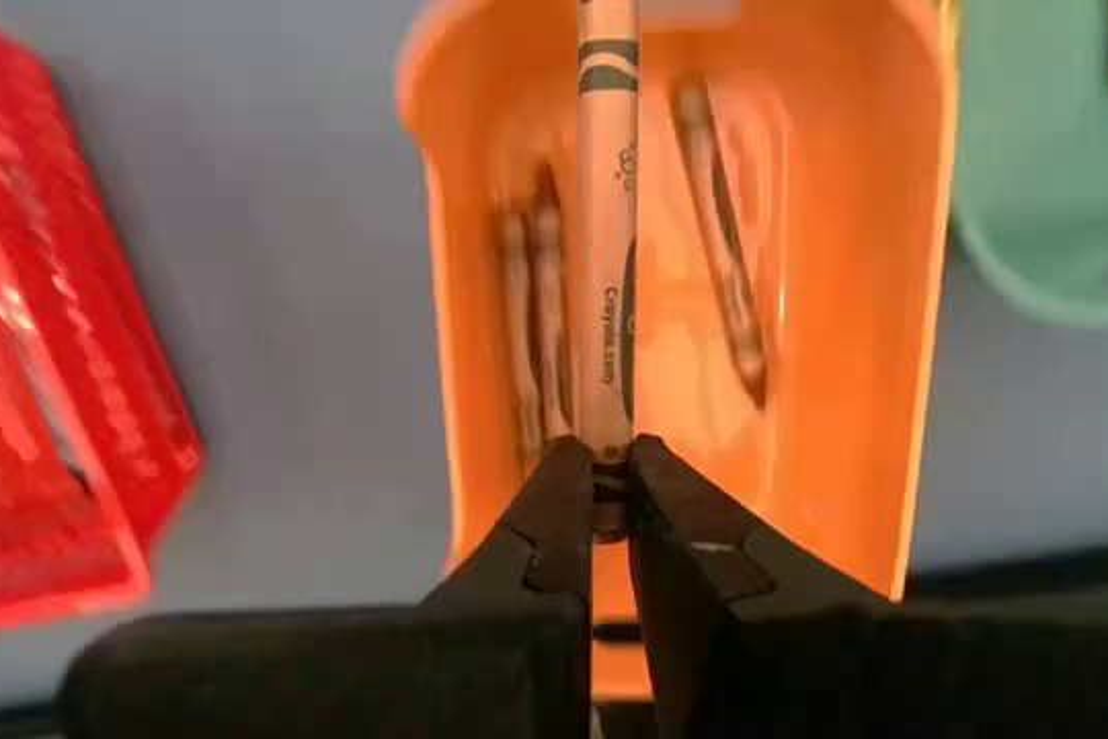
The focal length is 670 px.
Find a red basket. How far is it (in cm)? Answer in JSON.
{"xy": [21, 536], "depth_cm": 20.0}
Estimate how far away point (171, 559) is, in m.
0.22
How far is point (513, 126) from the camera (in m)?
0.17
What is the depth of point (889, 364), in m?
0.14
